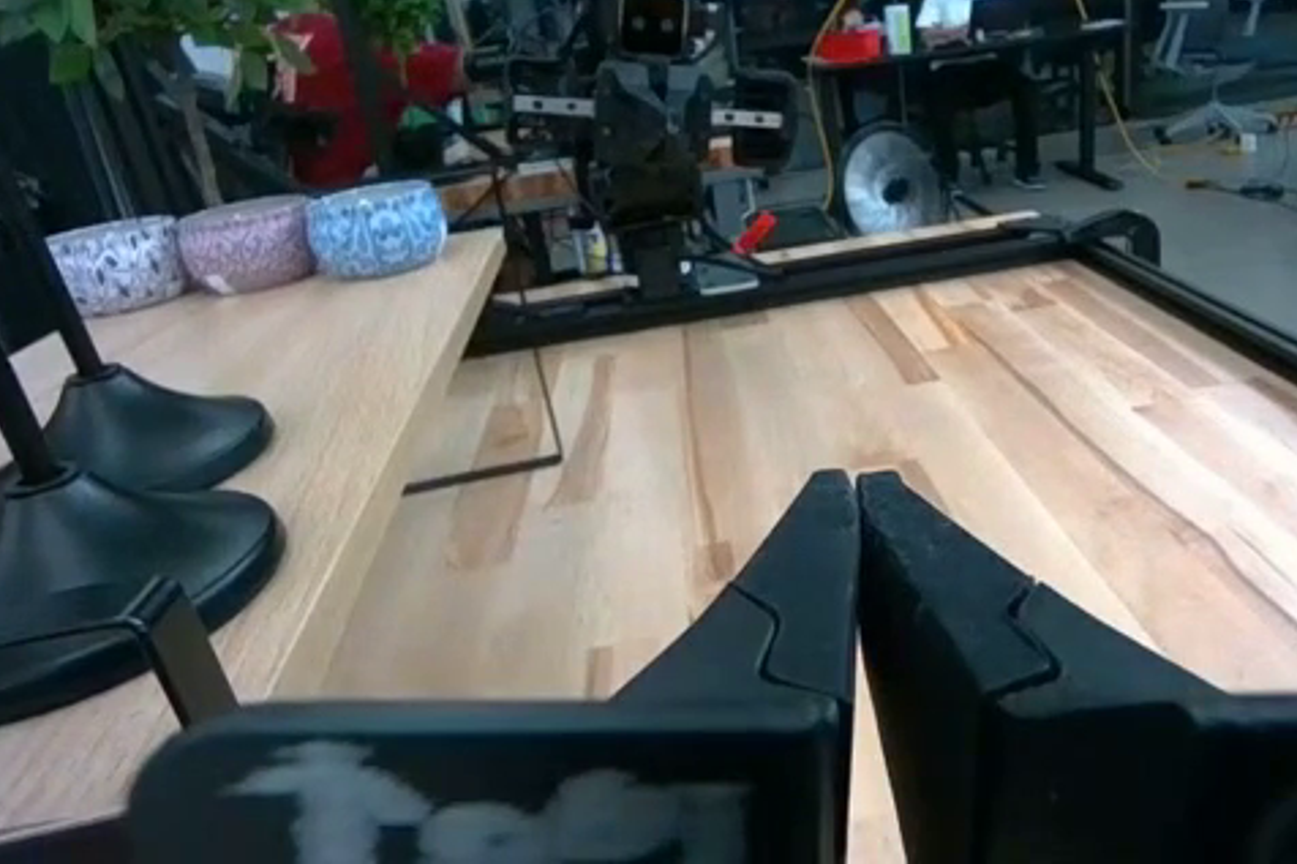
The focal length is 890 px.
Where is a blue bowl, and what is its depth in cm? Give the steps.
Position in the image: (374, 224)
Edges: (309, 230), (445, 230)
Size in the image = 445 - 309 = 136 px
Physical size ≈ 6.2 cm
Depth = focal length * physical size / size in the image = 890 * 6.2 / 136 = 40.6 cm
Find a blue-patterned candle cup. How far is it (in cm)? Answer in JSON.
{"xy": [121, 268], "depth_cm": 41.1}
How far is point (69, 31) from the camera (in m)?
0.497
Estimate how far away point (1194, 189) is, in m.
4.184
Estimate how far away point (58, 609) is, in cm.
15.4
